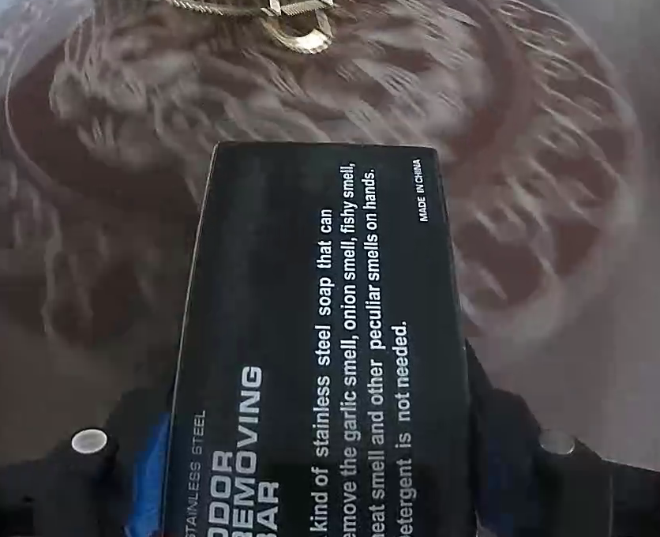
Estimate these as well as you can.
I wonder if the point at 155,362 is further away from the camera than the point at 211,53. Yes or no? No.
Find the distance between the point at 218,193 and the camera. 0.123 m.
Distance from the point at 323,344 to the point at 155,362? 0.045 m.
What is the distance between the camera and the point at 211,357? 0.099 m.
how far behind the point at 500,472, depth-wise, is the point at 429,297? 0.033 m.
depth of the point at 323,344 0.101 m.
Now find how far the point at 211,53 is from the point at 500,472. 0.171 m.
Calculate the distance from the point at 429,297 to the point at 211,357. 0.049 m.
